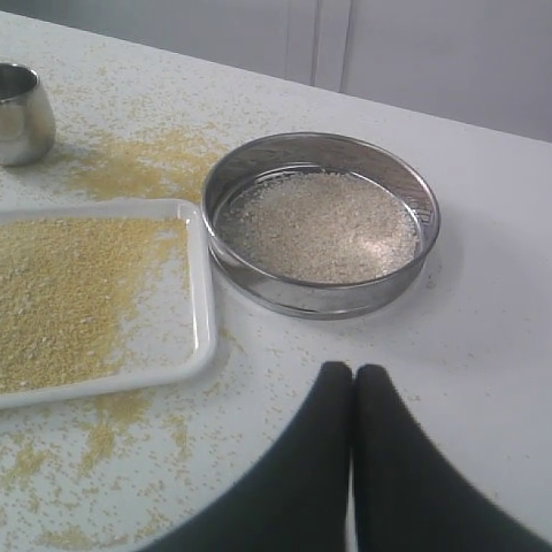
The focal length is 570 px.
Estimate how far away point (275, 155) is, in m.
0.56
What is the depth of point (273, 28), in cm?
105.7
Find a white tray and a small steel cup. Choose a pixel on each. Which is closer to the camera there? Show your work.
White tray: pixel (192, 327), depth ≈ 43.8 cm
Small steel cup: pixel (22, 127), depth ≈ 50.9 cm
Depths: 43.8 < 50.9
Answer: white tray
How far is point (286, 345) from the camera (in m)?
0.44
